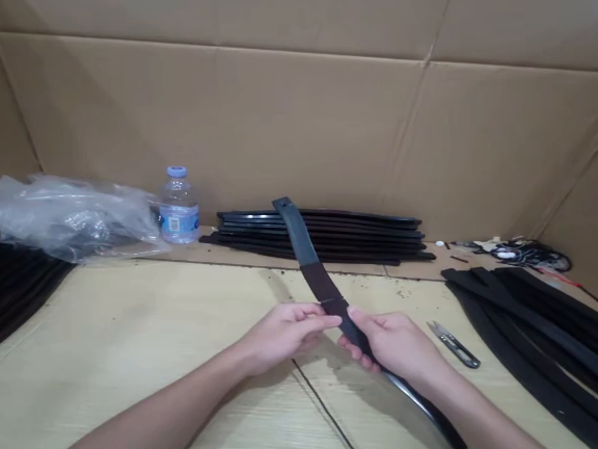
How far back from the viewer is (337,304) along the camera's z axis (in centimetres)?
37.2

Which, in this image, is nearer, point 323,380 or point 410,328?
point 410,328

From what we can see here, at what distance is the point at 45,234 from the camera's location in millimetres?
522

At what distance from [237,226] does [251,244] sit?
0.174ft

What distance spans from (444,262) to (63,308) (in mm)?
664

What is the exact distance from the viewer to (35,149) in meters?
0.652

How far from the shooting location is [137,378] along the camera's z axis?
0.354 m

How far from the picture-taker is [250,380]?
0.362 m

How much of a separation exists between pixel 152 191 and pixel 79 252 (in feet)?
0.702

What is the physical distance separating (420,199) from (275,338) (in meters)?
0.513

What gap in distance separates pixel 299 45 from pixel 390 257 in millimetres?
508

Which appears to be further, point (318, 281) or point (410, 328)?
point (318, 281)

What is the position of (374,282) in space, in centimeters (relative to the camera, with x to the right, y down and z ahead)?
(13.2, 13.6, 57.6)

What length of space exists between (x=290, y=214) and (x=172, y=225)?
29.8 cm

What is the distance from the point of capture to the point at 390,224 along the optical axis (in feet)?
2.180

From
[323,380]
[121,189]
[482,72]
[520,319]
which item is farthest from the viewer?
[121,189]

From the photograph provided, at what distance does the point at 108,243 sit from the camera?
0.560m

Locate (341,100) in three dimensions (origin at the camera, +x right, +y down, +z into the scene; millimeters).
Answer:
(74, -285, 581)

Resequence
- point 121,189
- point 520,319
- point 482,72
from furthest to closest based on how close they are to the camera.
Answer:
point 121,189, point 482,72, point 520,319

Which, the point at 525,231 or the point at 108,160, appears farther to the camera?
the point at 525,231

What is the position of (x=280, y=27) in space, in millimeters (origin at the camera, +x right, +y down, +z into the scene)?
(-29, -405, 519)

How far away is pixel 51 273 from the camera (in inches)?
19.97

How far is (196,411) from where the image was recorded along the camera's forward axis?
0.274 m
